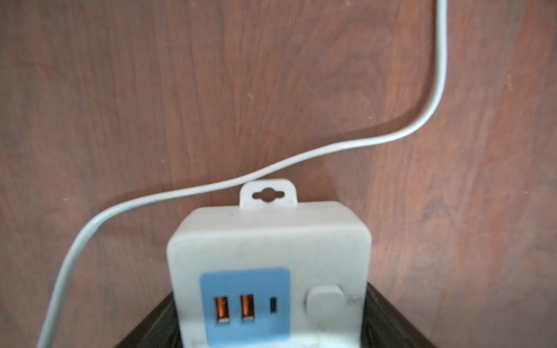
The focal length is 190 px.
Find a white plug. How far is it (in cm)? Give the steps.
Location: (267, 265)
Opposite edges: (168, 263), (368, 263)
Size in pixels = 368 - 168 = 200 px
Real size ~ 6.8 cm
Distance from the camera = focal length * real size / size in pixels = 190 * 6.8 / 200 = 6.5 cm
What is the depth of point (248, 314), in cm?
6.8
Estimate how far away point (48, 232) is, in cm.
9.5
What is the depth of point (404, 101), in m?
0.09
